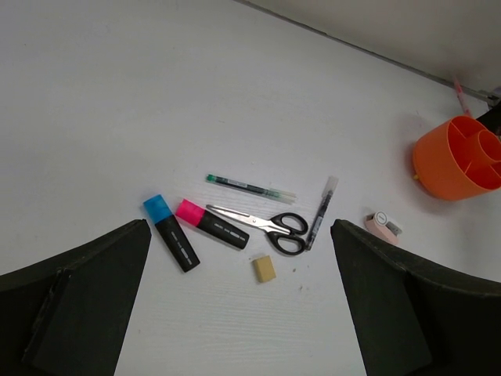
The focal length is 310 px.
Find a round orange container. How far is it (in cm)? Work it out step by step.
Pixel: (459, 157)
Edges: (455, 117), (455, 200)
Size in pixels = 200 - 117 = 83 px
Actual size ≈ 15.2 cm
Distance = focal length × actual size / size in pixels = 310 × 15.2 / 83 = 56.8 cm
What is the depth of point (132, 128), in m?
0.425
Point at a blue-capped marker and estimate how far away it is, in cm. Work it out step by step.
Pixel: (171, 233)
Edges: (151, 198), (192, 268)
Size in pixels = √((192 - 151)² + (268 - 198)²) = 81 px
Actual size ≈ 10.3 cm
Distance = focal length × actual size / size in pixels = 310 × 10.3 / 81 = 39.4 cm
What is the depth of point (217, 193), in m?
0.440
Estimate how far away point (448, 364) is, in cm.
6.8
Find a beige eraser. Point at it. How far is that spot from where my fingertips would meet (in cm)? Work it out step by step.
Where the fingertips would meet: at (240, 226), depth ≈ 14.9 cm
Beige eraser: at (264, 268), depth ≈ 41.8 cm
Forward = object depth - fingertip depth = 41.8 - 14.9 = 26.9 cm
Right of the fingertips ≈ 2.2 cm
Down from the fingertips ≈ 8.7 cm
Total distance = √(forward² + right² + down²) = √(26.9² + 2.2² + 8.7²) = 28.4 cm
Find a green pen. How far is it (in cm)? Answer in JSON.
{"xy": [249, 188], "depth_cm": 45.5}
